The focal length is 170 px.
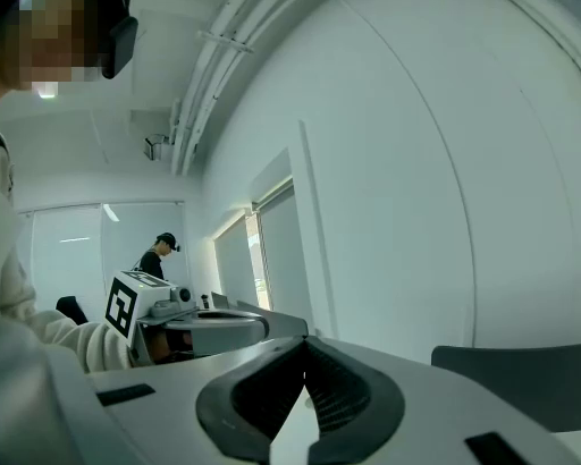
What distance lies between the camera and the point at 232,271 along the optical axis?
1.862 metres

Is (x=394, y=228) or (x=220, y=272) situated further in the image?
(x=220, y=272)

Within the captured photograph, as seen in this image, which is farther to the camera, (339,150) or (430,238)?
(339,150)

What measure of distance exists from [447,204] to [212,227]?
2060 mm

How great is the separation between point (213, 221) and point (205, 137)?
56.56 inches

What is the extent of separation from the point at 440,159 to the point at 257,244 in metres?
1.329

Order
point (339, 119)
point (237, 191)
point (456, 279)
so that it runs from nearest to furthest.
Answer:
1. point (456, 279)
2. point (339, 119)
3. point (237, 191)

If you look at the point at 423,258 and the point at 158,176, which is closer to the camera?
the point at 423,258

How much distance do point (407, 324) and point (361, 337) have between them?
0.181 m

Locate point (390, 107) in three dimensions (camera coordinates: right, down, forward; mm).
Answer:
(308, -411, 444)

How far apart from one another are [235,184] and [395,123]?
3.875 feet

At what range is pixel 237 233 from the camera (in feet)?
5.508

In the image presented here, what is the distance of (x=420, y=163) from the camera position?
1.281ft

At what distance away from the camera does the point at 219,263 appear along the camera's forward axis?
2.246 meters

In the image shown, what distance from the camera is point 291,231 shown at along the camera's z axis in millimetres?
1093

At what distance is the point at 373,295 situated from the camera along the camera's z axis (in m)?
0.488

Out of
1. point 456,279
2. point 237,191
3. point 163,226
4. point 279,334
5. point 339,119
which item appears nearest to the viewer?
point 456,279

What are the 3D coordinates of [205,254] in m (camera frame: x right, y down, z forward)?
(-1.220, 0.298, 2.355)

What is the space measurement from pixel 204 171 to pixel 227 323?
2.757m

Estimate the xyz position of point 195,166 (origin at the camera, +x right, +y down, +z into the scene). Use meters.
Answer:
(-1.510, -1.080, 2.552)

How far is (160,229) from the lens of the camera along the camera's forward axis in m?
2.103

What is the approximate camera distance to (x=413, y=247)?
40.5 centimetres

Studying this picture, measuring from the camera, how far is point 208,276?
2.293 metres
